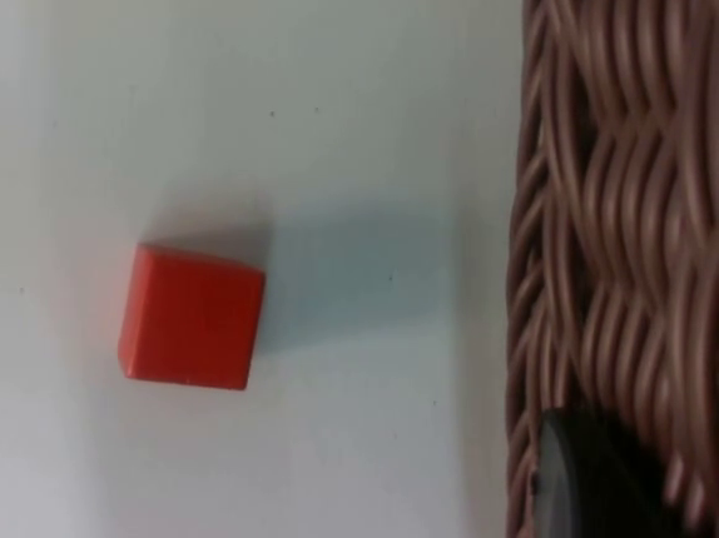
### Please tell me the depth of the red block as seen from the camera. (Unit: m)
About 0.184 m

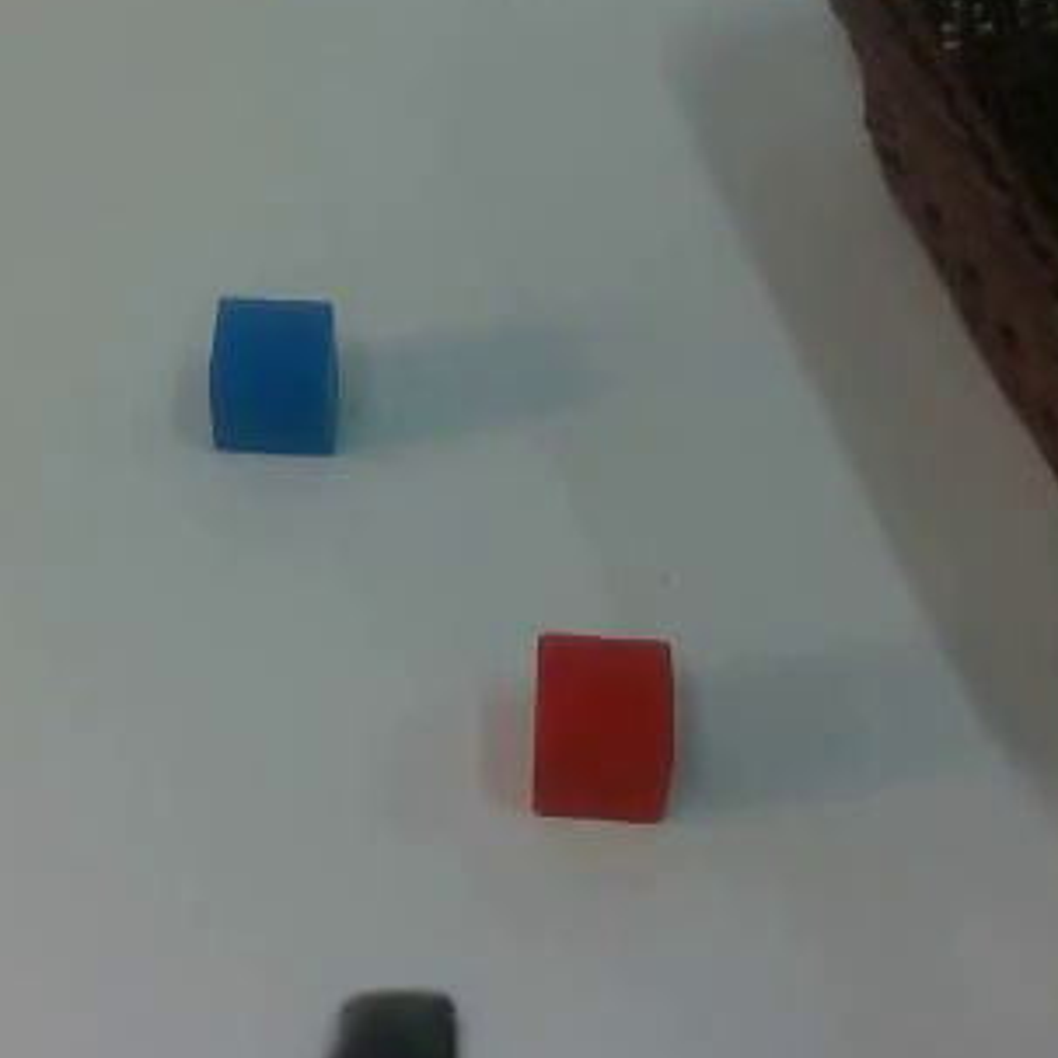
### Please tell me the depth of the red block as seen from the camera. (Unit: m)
About 0.454 m

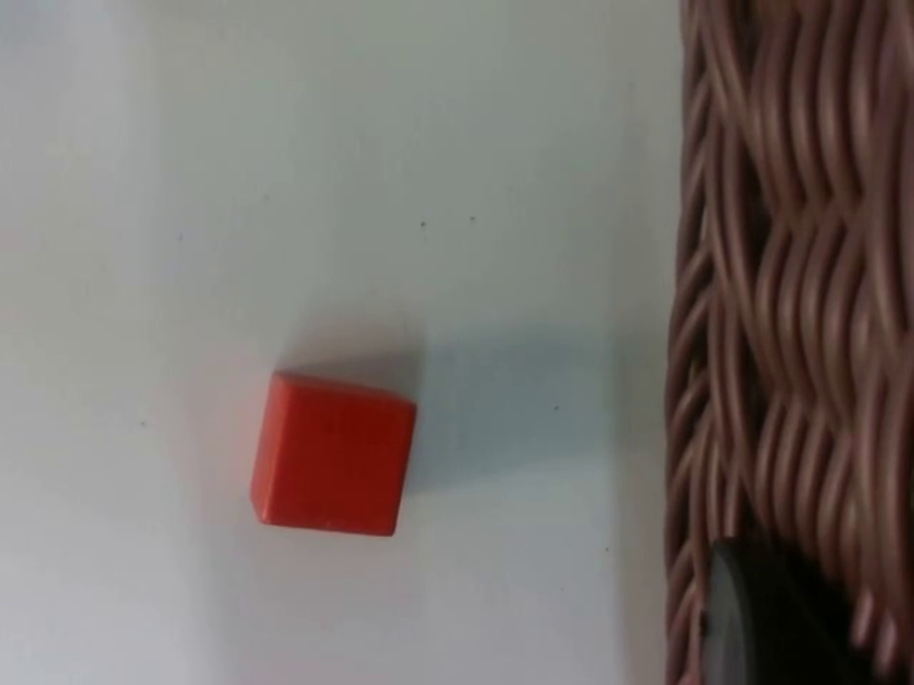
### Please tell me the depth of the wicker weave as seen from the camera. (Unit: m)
About 0.136 m

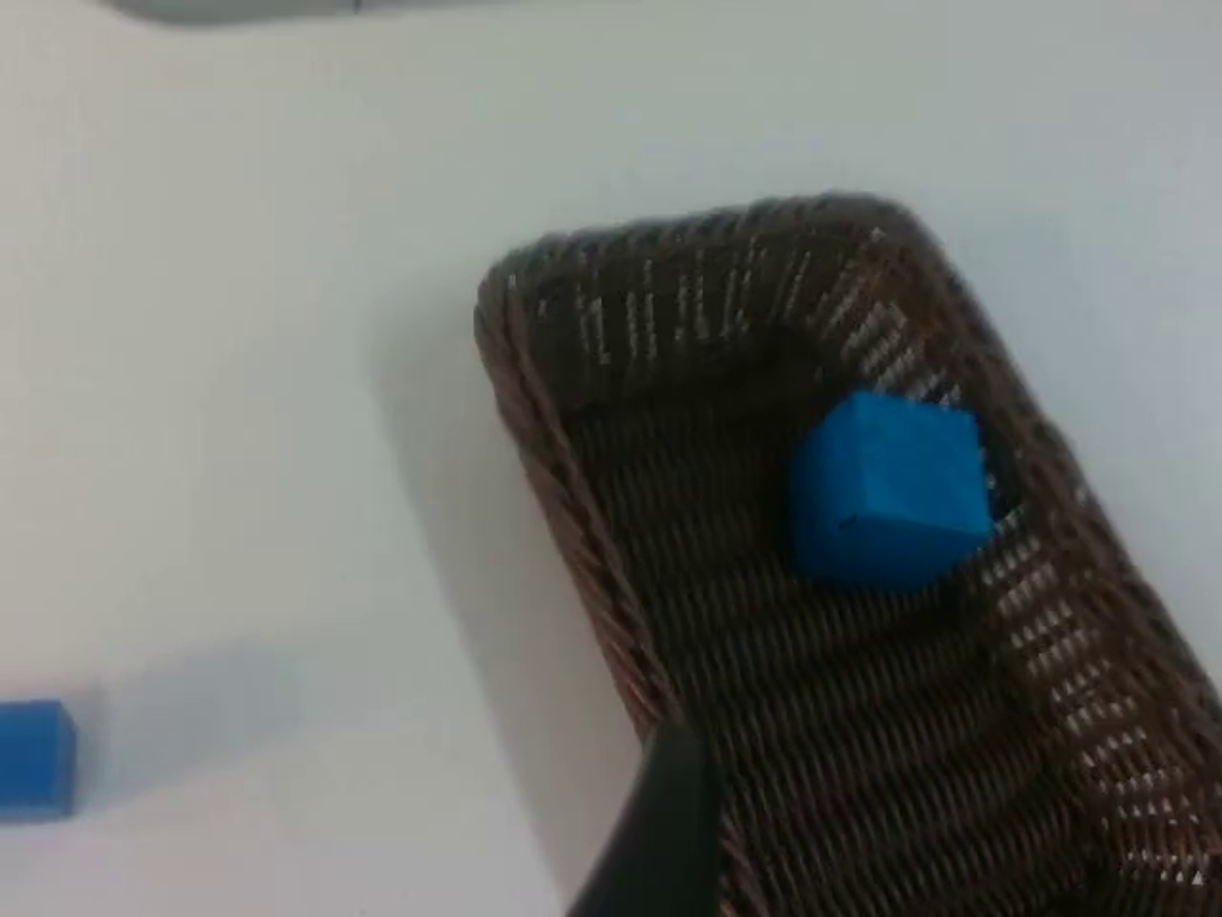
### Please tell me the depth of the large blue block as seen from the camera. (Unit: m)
About 0.395 m

